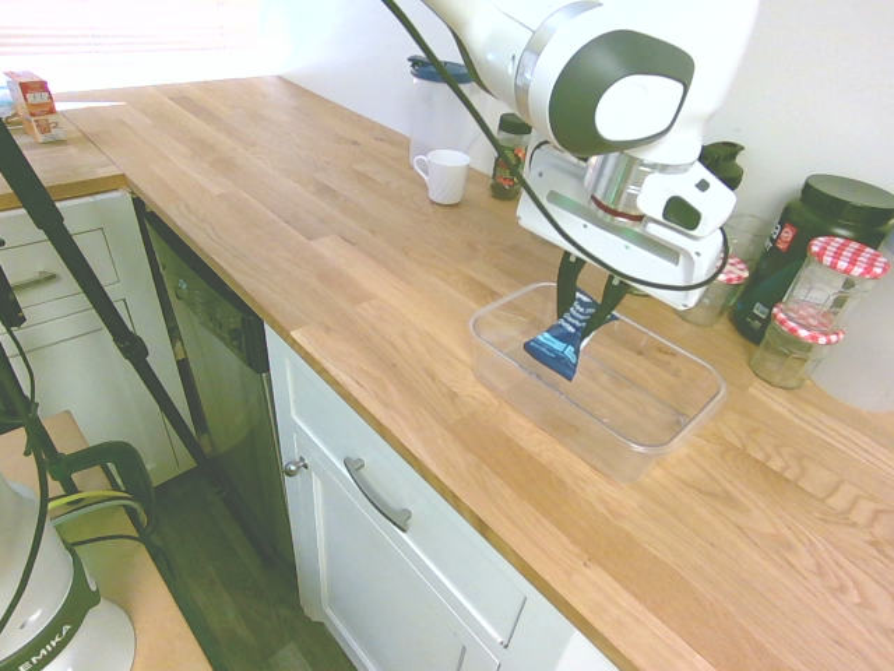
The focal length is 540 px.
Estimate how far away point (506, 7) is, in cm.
40.7
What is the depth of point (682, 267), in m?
0.480
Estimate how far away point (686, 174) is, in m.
0.449
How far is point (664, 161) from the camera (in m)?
0.434
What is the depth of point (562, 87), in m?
0.356
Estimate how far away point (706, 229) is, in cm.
43.9
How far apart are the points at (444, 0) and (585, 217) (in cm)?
22.6
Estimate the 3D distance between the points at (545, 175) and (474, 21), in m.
0.158
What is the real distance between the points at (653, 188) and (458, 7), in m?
0.205
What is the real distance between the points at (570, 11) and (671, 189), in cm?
15.8
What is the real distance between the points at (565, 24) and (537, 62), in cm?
2.8
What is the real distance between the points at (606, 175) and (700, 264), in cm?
11.0
